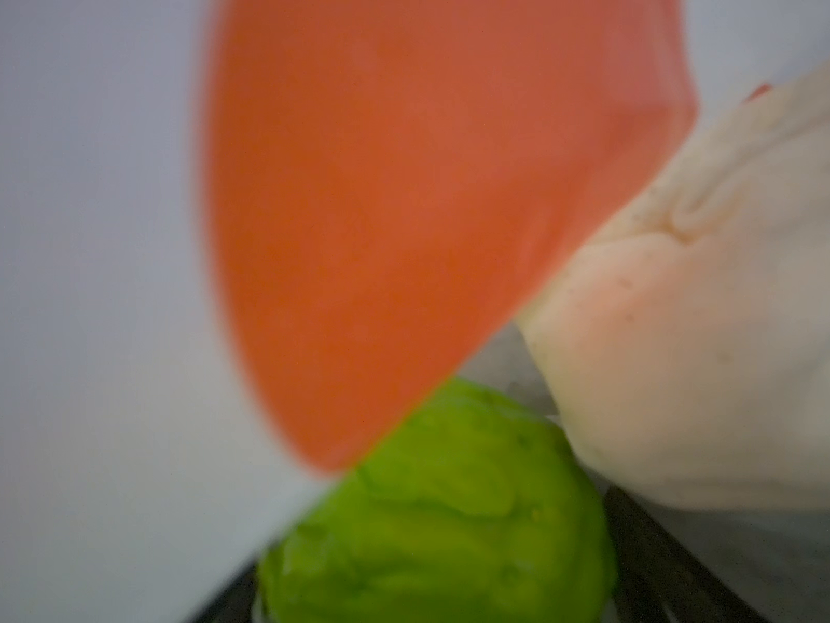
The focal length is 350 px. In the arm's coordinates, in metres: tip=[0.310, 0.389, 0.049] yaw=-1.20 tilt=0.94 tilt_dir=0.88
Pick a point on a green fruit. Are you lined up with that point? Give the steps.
Green fruit: pixel (439, 486)
Where the gripper would land if lowered straight down: (441, 507)
Gap right in the picture ≈ 0.021 m
Gap up in the picture ≈ 0.010 m
Picture right, in the arm's axes = (cos(yaw), sin(yaw)) = (cos(-1.20), sin(-1.20)) = (0.362, -0.932)
Picture up, in the arm's axes = (-sin(yaw), cos(yaw)) = (0.932, 0.362)
Move = gap right × picture right + gap up × picture up = 0.021 × (0.362, -0.932) + 0.010 × (0.932, 0.362) = (0.017, -0.016) m
Target = tip + move = (0.310, 0.389) + (0.017, -0.016) = (0.327, 0.373) m
Length of the move = √(0.017² + (-0.016)²) = 0.023 m
Lined up (within 0.02 m)? 0.023 ≥ 0.02, so no
